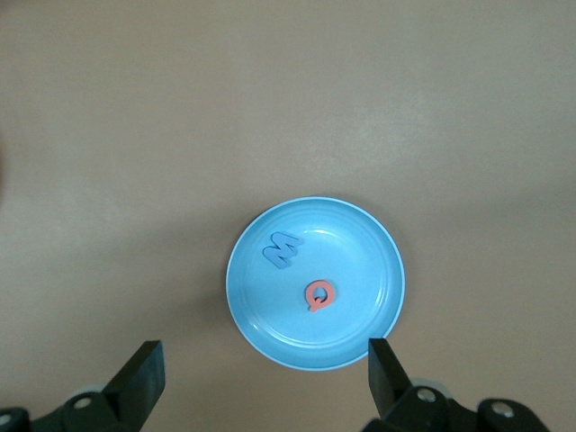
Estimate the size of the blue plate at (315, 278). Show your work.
Actual size: about 19.7 cm
Edge pixels: (227, 283), (404, 283)
Size in pixels = 404 - 227 = 177 px
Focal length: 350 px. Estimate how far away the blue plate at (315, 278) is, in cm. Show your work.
Depth = focal length * actual size / size in pixels = 350 * 19.7 / 177 = 39.0 cm
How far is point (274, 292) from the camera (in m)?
0.41
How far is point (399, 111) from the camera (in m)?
0.39
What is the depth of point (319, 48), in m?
0.39
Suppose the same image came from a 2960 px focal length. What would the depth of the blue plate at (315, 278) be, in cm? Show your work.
Depth = focal length * actual size / size in pixels = 2960 * 19.7 / 177 = 329.4 cm
